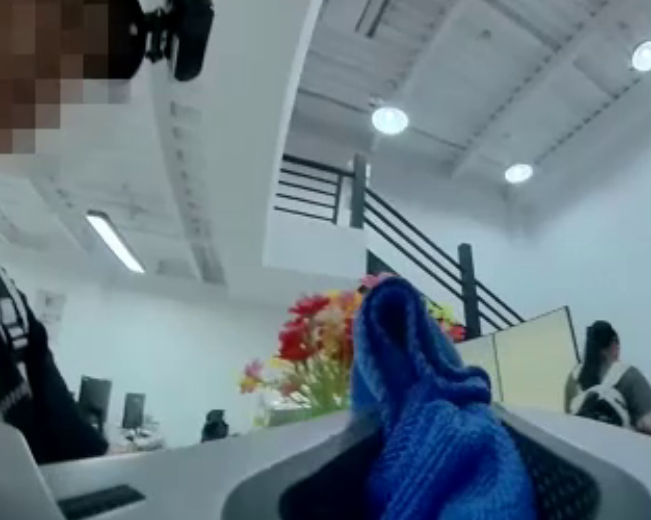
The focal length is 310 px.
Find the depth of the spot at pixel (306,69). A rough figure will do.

The camera is 16 feet from the spot at pixel (306,69).

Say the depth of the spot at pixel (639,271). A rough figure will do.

Roughly 11 feet from the viewpoint.

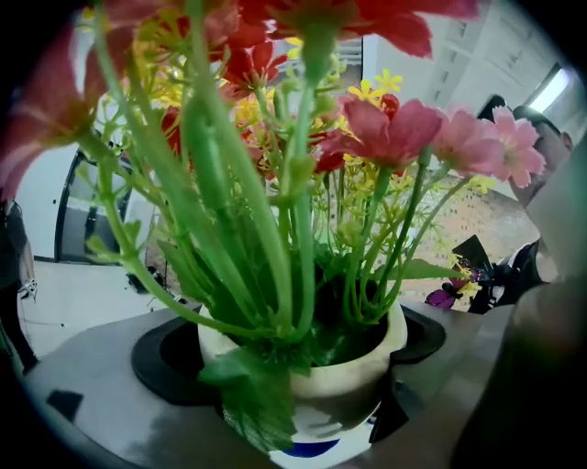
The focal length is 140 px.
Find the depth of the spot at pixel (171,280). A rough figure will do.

The camera is 7 feet from the spot at pixel (171,280).

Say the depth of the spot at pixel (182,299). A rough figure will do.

Roughly 5 feet from the viewpoint.

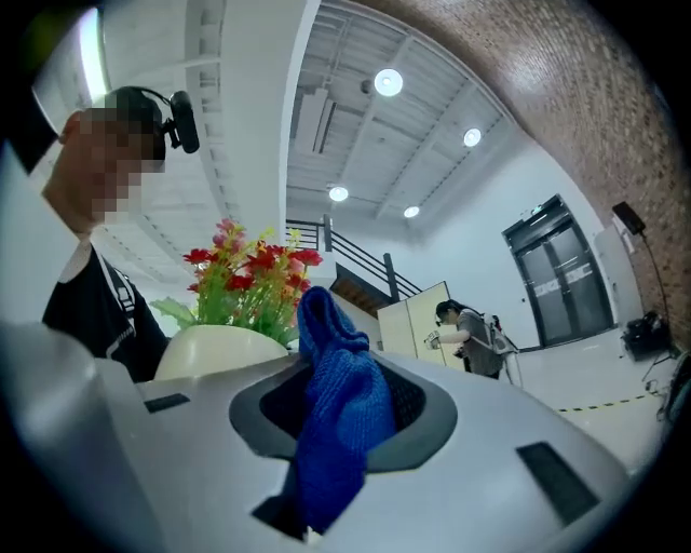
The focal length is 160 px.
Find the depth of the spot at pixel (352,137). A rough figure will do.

The camera is 12 feet from the spot at pixel (352,137).

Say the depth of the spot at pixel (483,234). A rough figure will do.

Roughly 13 feet from the viewpoint.

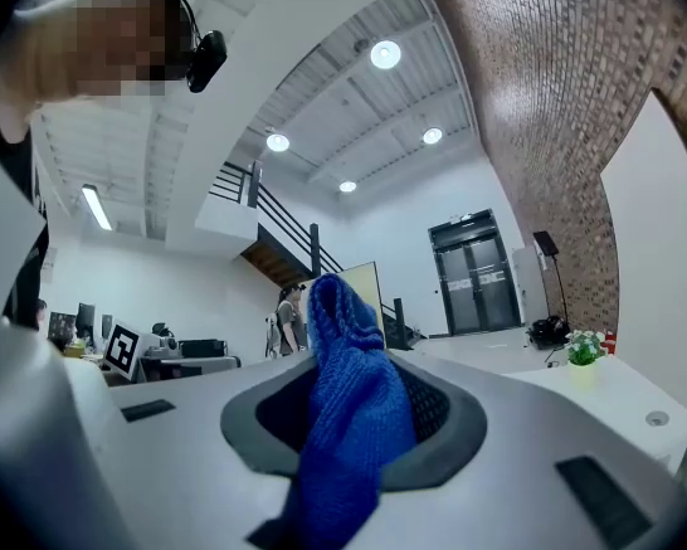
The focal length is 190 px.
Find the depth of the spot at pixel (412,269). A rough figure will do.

The camera is 19 feet from the spot at pixel (412,269).

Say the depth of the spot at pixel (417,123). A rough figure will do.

Roughly 15 feet from the viewpoint.

